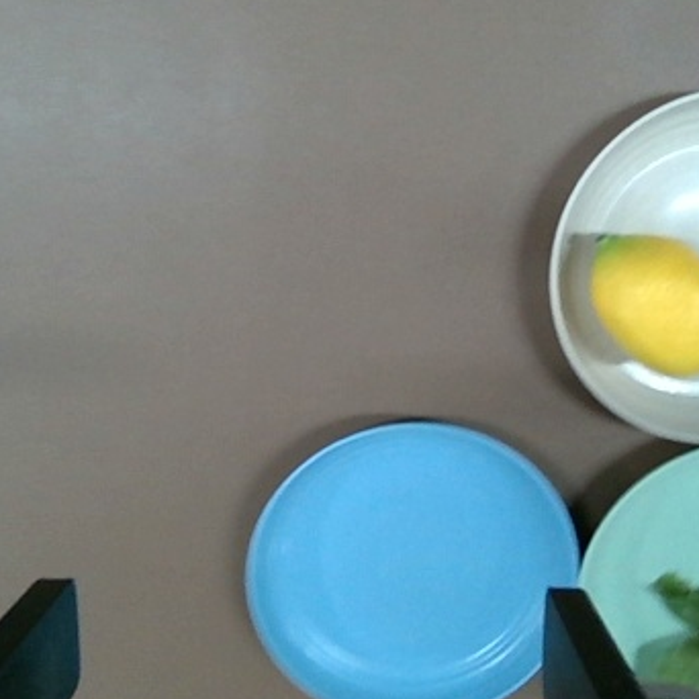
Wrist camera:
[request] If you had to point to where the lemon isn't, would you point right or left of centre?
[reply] Left.
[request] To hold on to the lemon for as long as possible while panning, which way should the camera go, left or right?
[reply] Right.
